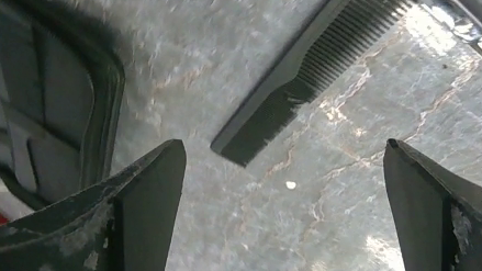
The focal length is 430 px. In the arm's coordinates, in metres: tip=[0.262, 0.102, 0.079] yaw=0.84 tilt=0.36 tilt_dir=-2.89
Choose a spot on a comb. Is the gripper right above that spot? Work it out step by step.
Comb: pixel (363, 9)
Going straight down, the gripper lands at: (329, 44)
Error right in the image ~ 0.014 m
Error up in the image ~ 0.020 m
Image right, in the arm's axes = (cos(yaw), sin(yaw)) = (cos(0.84), sin(0.84)) = (0.667, 0.745)
Image up, in the arm's axes = (-sin(yaw), cos(yaw)) = (-0.745, 0.667)
Move = error right * image right + error up * image up = 0.014 * (0.667, 0.745) + 0.020 * (-0.745, 0.667) = (-0.006, 0.024) m
New position = tip + move = (0.262, 0.102) + (-0.006, 0.024) = (0.256, 0.126) m
Length of the move = sqrt((-0.006)**2 + 0.024**2) = 0.025 m
Lined up (within 0.02 m)? 0.025 >= 0.02, so no
